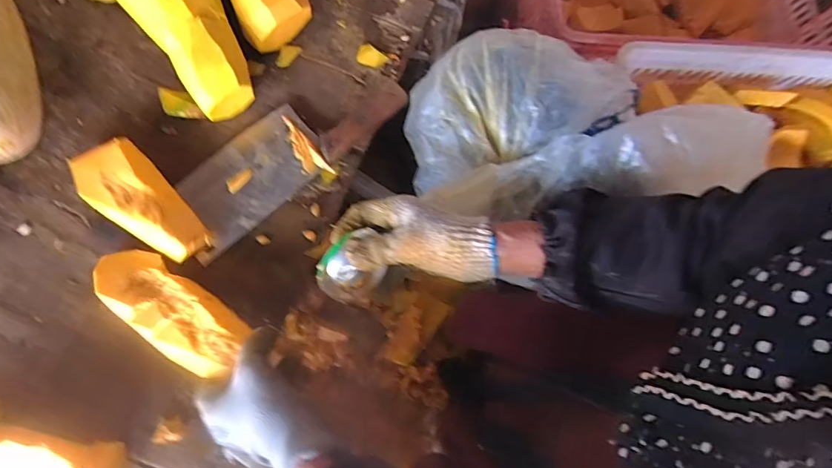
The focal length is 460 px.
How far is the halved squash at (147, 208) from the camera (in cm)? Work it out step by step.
Edges: (86, 151), (194, 254)
Physical span ≈ 16.0 cm
Apparent span = √((194 - 86)² + (254 - 151)²) = 149 px
Depth = focal length · physical span / apparent span = 460 · 16.0 / 149 = 49.4 cm
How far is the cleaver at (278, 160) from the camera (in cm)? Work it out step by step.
Edges: (196, 251), (406, 98)
Physical span ≈ 29.2 cm
Apparent span = √((406 - 196)² + (251 - 98)²) = 260 px
Depth = focal length · physical span / apparent span = 460 · 29.2 / 260 = 51.7 cm
